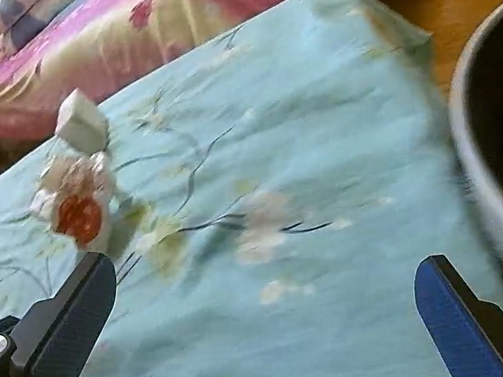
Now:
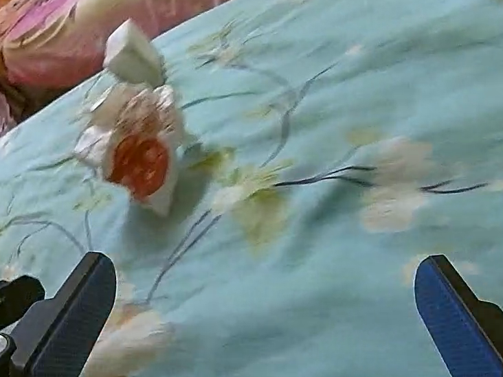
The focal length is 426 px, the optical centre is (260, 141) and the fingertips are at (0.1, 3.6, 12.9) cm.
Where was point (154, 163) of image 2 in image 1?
[90, 217]
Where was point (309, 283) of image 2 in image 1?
[195, 305]
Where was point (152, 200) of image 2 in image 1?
[92, 246]
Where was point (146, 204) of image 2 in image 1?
[88, 250]
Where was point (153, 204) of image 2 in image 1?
[93, 250]
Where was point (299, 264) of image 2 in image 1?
[190, 291]
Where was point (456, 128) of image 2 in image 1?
[314, 178]
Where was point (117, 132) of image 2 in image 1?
[60, 193]
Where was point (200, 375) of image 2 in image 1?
out of view
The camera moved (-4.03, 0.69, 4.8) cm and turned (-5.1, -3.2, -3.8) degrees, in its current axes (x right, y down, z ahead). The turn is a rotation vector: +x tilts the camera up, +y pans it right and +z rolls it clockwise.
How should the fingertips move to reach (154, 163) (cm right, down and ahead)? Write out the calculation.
In image 1: (90, 217)
Lens distortion: too large to triangulate
Depth ≈ 20.2 cm
Right of the camera ≈ -5.2 cm
Down from the camera ≈ 1.0 cm
Offset = (right, down, depth) - fingertips = (-5.2, 1.0, 20.2) - (0.1, 3.6, 12.9) = (-5.3, -2.6, 7.3) cm
Is that point where the fingertips would close? no
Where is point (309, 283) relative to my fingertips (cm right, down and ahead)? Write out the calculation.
In image 1: (195, 305)
Lens distortion: too large to triangulate
Depth ≈ 14.2 cm
Right of the camera ≈ 1.7 cm
Down from the camera ≈ 4.9 cm
Offset = (right, down, depth) - fingertips = (1.7, 4.9, 14.2) - (0.1, 3.6, 12.9) = (1.6, 1.3, 1.3) cm
Is that point where the fingertips would close? maybe
